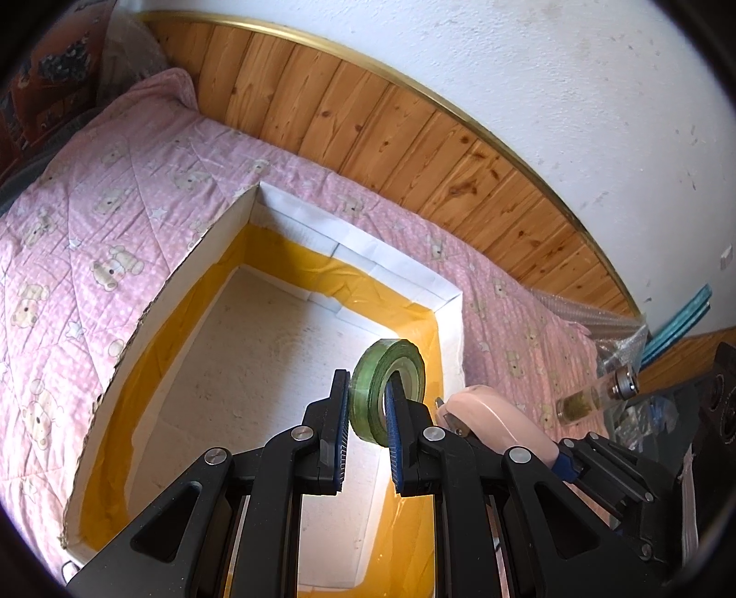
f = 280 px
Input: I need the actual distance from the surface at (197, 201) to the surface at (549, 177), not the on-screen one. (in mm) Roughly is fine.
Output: 617 mm.
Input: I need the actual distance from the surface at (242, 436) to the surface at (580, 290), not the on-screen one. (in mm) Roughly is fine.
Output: 832 mm.
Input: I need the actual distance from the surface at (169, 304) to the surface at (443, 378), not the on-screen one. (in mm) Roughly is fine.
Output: 223 mm.
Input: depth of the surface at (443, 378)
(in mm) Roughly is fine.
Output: 239 mm.
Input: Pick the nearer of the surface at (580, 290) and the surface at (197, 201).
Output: The surface at (197, 201).
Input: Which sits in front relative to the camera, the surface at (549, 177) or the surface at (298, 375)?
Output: The surface at (298, 375).
